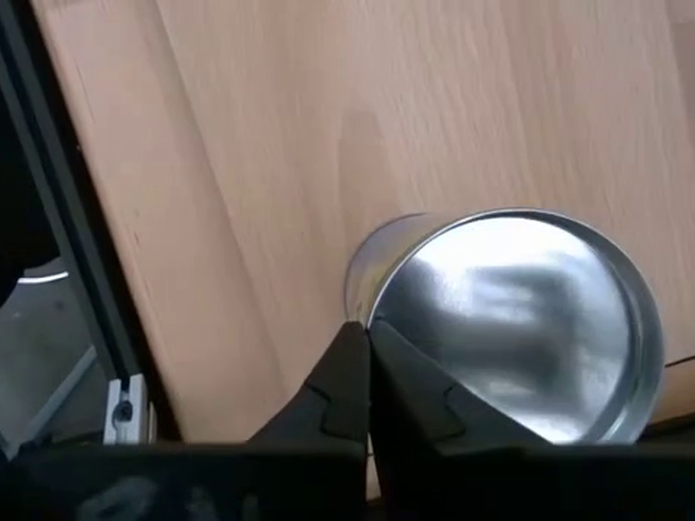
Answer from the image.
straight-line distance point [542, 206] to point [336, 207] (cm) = 8.5
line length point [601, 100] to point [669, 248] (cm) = 6.8
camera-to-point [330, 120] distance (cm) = 18.7
